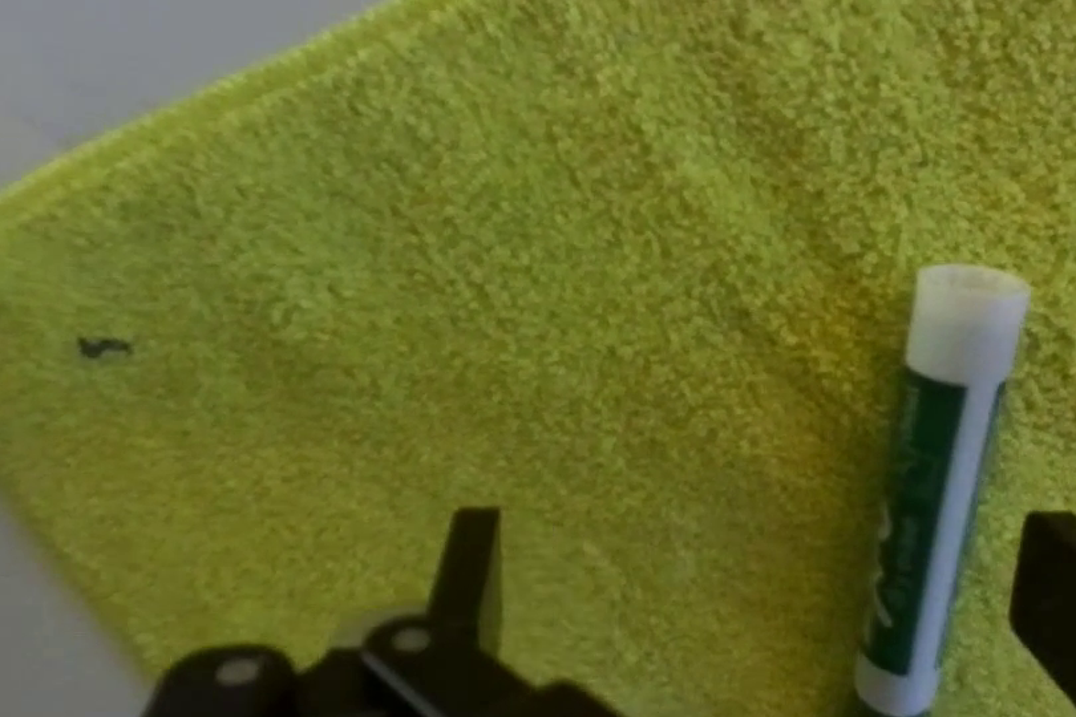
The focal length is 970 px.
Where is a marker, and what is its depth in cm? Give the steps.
Location: (933, 509)
Edges: (883, 505), (975, 520)
Apparent size = √((975 - 883)² + (520 - 505)²) = 93 px
Physical size ≈ 1.7 cm
Depth = focal length · physical size / apparent size = 970 · 1.7 / 93 = 17.7 cm
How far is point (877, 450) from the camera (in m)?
0.20
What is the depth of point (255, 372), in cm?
20.4
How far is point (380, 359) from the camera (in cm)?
20.0
